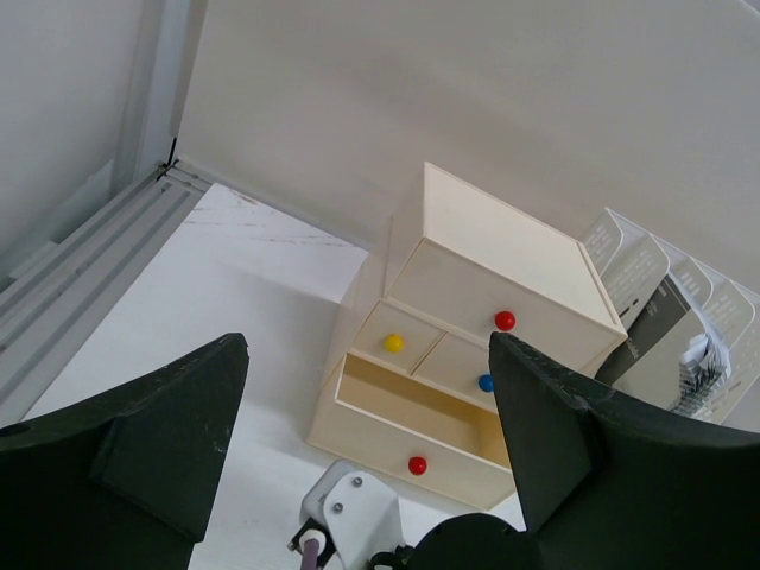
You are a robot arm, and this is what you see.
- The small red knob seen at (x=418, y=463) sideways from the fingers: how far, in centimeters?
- It comes to 4.2 centimeters to the right.
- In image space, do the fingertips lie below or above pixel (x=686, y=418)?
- In the picture, the fingertips are above pixel (x=686, y=418).
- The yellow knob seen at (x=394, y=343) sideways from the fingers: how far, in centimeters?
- It comes to 1.8 centimeters to the right.
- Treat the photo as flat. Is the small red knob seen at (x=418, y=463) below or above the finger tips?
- In the photo, the small red knob seen at (x=418, y=463) is below the finger tips.
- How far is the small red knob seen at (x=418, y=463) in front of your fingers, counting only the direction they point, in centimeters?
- 7.9 centimeters ahead.
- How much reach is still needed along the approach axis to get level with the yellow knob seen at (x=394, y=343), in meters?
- 0.171 meters from the fingertips.
